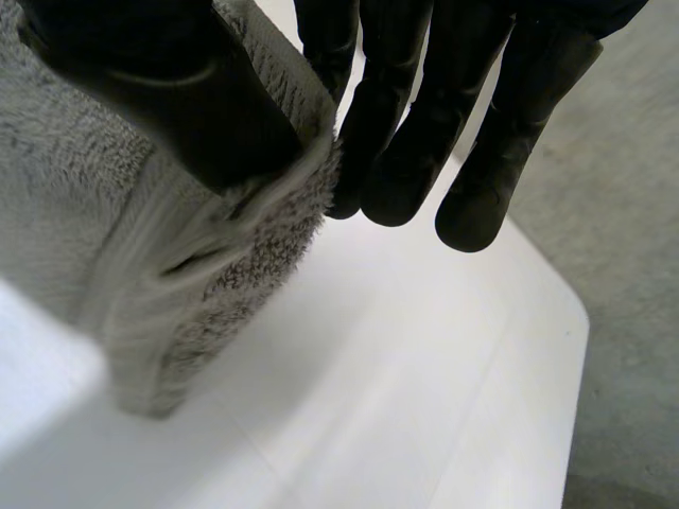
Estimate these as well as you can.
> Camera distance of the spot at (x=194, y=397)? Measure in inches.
10.1 in
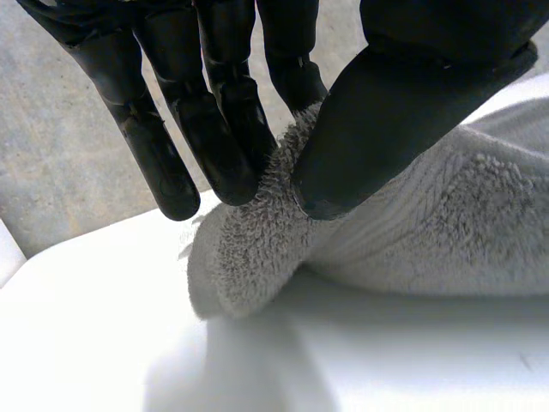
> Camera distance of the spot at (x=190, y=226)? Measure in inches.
18.2 in
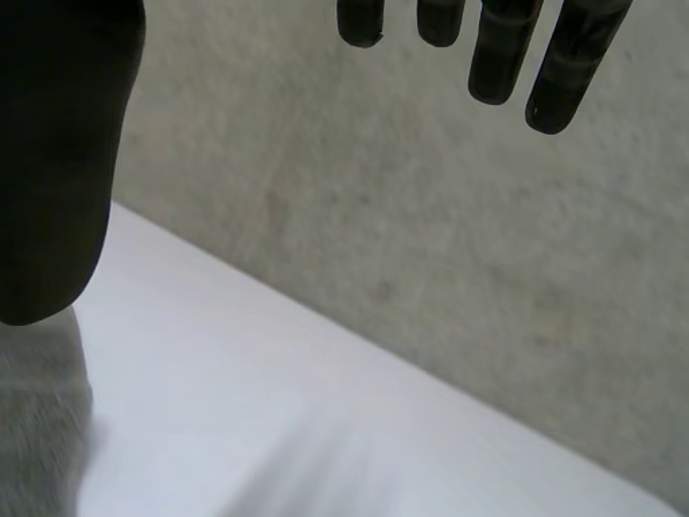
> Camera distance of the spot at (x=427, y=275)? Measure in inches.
26.8 in
